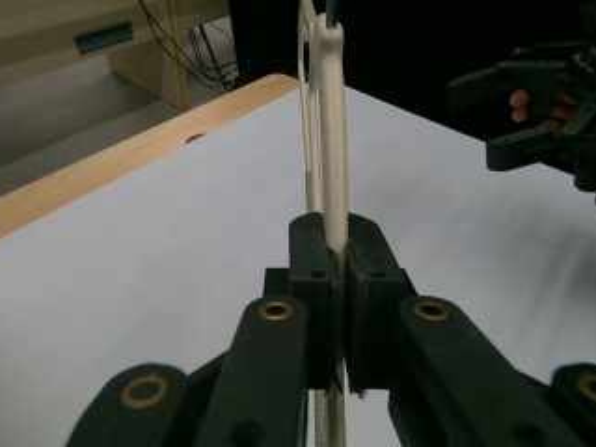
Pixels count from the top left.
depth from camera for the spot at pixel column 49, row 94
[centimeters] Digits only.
181.6
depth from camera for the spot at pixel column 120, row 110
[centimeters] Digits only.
173.2
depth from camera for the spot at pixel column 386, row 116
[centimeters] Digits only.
59.8
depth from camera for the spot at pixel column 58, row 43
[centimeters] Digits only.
128.5
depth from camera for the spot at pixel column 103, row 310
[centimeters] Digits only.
34.4
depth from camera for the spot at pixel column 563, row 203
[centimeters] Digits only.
47.3
